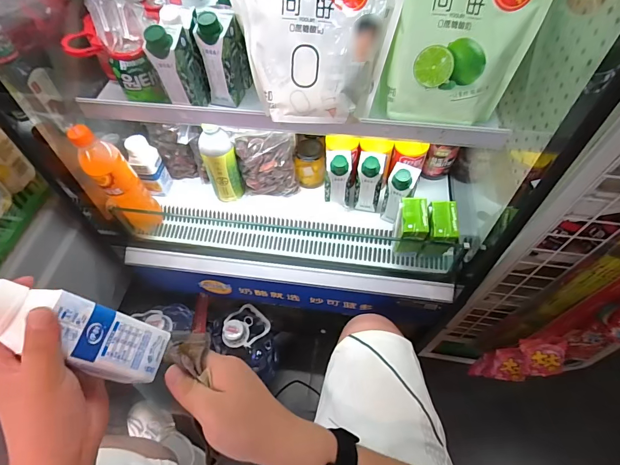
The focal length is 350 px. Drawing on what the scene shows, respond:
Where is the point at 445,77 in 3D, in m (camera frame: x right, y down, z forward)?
(0.184, -0.210, 0.483)

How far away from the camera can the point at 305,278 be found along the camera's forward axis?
764 mm

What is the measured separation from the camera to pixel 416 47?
0.47 meters

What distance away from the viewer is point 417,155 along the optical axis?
69.0cm

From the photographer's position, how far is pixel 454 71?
47.9 cm

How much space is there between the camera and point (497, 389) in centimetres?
108.5

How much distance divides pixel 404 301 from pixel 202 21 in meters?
0.58

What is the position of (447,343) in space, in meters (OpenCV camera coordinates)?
(0.382, 0.306, 0.984)

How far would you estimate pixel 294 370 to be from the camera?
108.9 centimetres

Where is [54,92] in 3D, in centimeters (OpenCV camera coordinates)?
(-43.1, -23.5, 59.7)

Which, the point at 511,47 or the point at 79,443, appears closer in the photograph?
the point at 79,443

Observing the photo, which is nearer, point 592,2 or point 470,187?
point 592,2

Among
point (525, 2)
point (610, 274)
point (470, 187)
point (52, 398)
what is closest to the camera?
point (52, 398)

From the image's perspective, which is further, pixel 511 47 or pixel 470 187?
pixel 470 187

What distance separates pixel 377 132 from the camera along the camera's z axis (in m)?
0.53

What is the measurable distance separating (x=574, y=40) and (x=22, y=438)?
0.74 m

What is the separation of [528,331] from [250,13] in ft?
2.41

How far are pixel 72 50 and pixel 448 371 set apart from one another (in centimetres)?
133.5

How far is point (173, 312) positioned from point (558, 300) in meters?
0.85

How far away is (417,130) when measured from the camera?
0.52 m

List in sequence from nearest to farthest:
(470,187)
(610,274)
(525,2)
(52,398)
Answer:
1. (52,398)
2. (525,2)
3. (610,274)
4. (470,187)

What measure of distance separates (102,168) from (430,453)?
0.65 m

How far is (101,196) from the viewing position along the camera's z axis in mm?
672
